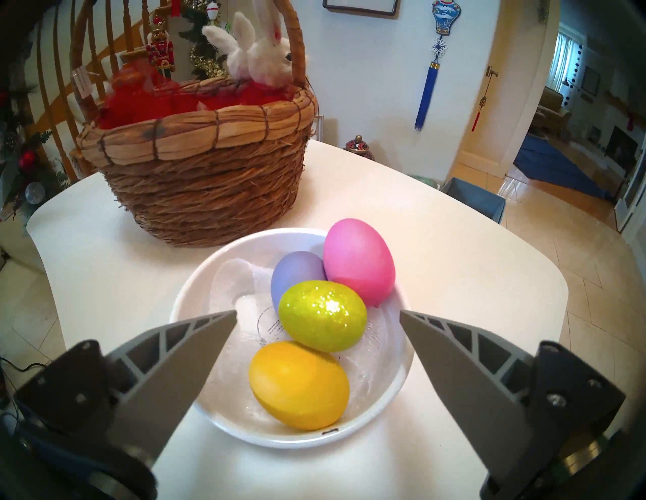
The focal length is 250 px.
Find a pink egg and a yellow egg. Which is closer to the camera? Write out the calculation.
Pink egg: pixel (357, 259), depth ~ 13.5 cm
Yellow egg: pixel (297, 382), depth ~ 10.9 cm
Comparison: 10.9 < 13.5
Answer: yellow egg
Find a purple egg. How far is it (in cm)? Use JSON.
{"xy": [297, 268], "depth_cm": 15.1}
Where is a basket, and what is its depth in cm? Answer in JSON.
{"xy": [200, 178], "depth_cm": 18.4}
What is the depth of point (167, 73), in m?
0.86
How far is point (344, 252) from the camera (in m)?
0.14
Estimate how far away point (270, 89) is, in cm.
26.2
